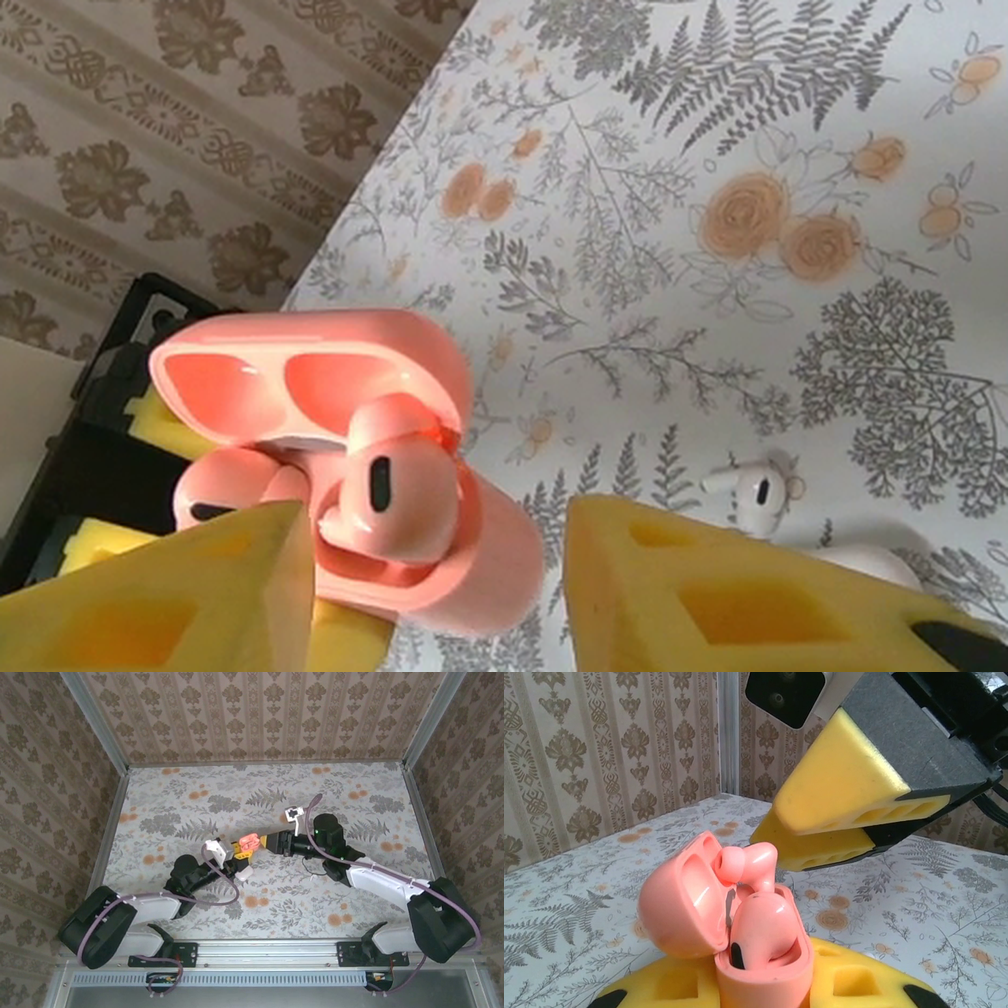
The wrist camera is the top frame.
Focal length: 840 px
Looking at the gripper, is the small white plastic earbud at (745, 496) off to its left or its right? right
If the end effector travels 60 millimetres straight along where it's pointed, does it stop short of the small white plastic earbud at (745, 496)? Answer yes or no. Yes
